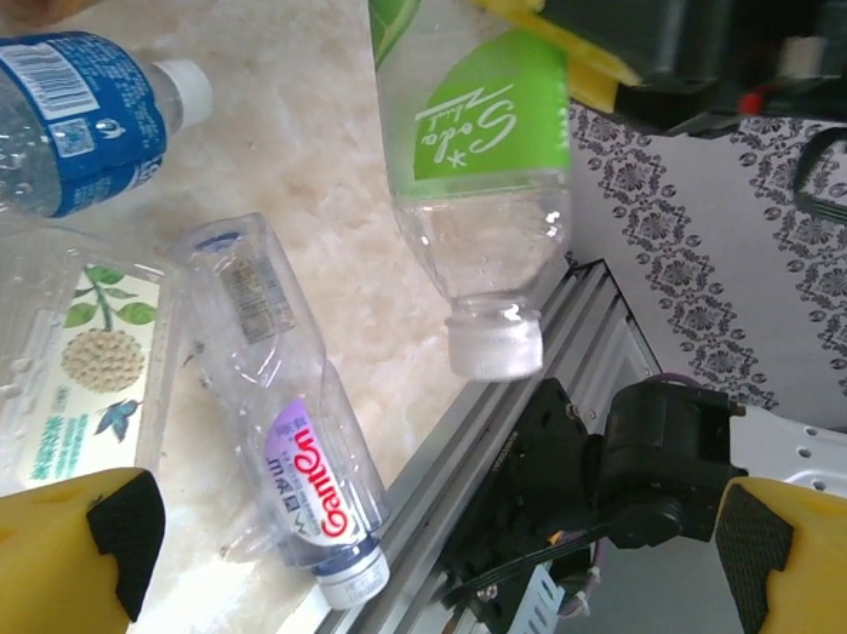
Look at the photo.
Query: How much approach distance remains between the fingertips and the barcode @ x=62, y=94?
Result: Something like 13.5 cm.
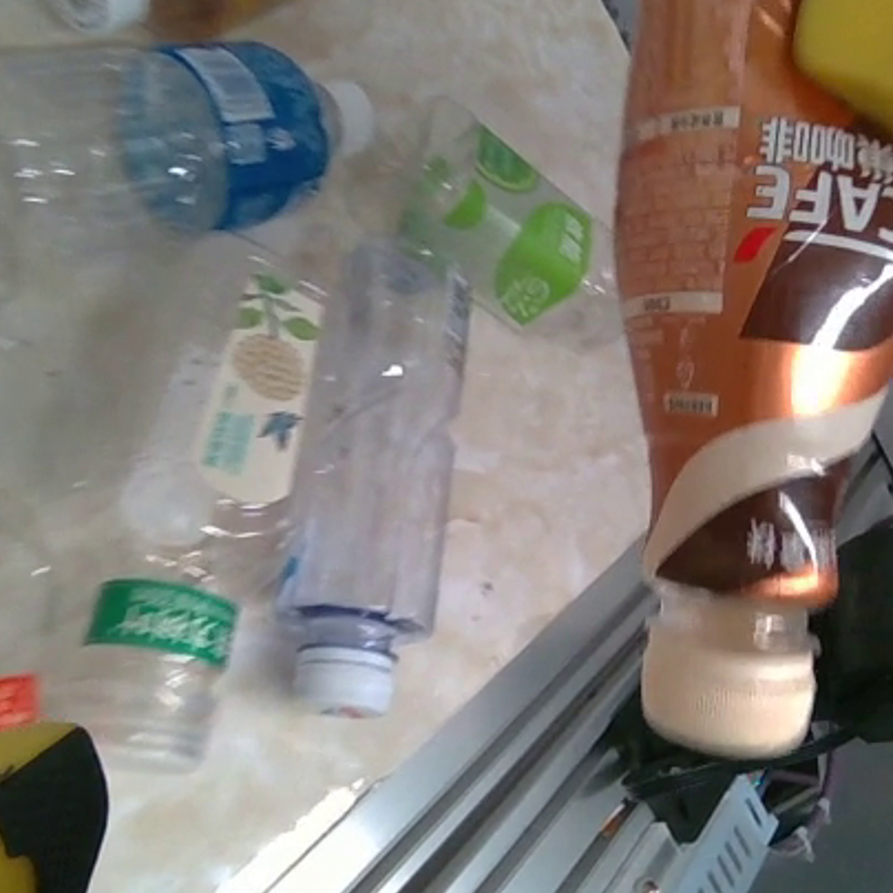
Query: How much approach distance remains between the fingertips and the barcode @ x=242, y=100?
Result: Something like 24.0 cm.
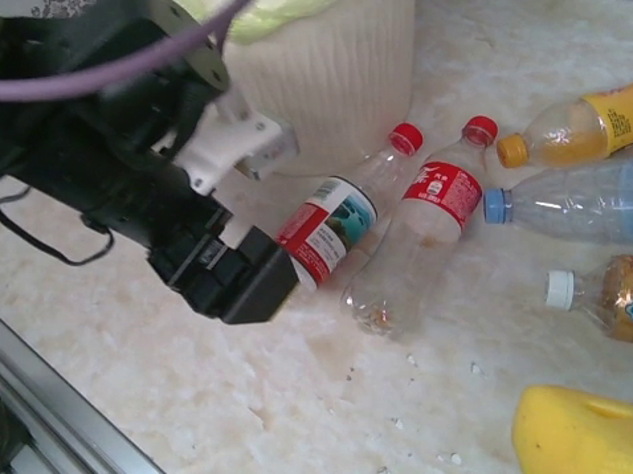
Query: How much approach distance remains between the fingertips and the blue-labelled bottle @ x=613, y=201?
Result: Something like 30.5 cm.
